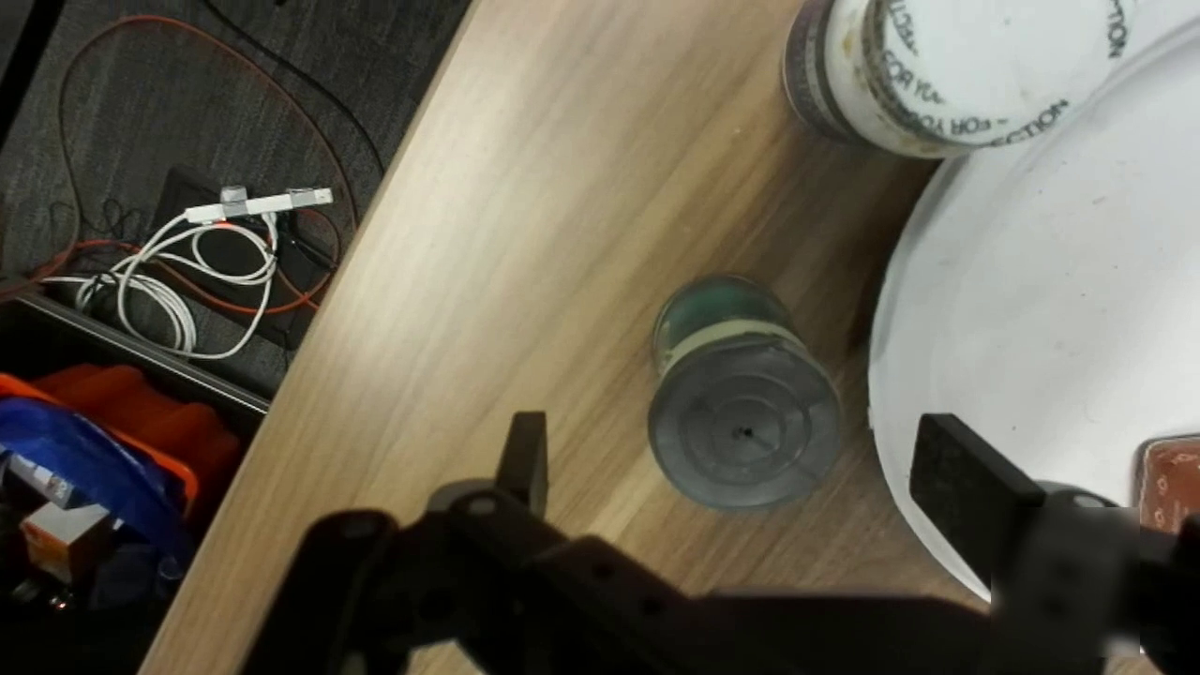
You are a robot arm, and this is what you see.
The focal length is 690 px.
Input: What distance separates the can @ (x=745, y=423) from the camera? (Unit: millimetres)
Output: 159 mm
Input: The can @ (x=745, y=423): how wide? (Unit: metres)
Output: 0.041 m
